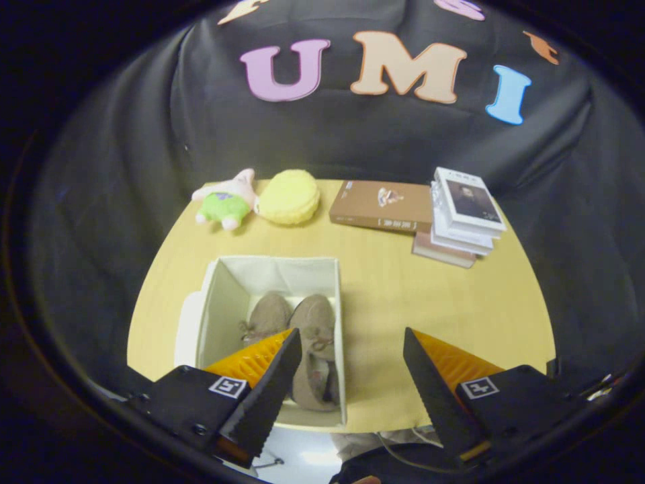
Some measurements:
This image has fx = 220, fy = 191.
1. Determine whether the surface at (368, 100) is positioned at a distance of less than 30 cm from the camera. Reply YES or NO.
NO
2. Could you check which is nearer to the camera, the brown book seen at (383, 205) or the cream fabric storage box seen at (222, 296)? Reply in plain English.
The nearer to the camera, of the brown book seen at (383, 205) and the cream fabric storage box seen at (222, 296), is the cream fabric storage box.
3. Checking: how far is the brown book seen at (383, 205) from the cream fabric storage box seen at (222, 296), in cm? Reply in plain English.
Straight-line distance, the brown book seen at (383, 205) to the cream fabric storage box seen at (222, 296): 44.8 cm.
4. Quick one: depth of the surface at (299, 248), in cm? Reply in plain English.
The estimated depth of the surface at (299, 248) from the camera is 54.2 cm.
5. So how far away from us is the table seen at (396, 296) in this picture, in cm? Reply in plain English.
The table seen at (396, 296) lies at roughly 43.8 cm from the camera.
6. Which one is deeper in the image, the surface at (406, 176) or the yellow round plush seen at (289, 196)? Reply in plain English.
Comparing the yellow round plush seen at (289, 196) with the surface at (406, 176), the object at greater depth is the surface at (406, 176).
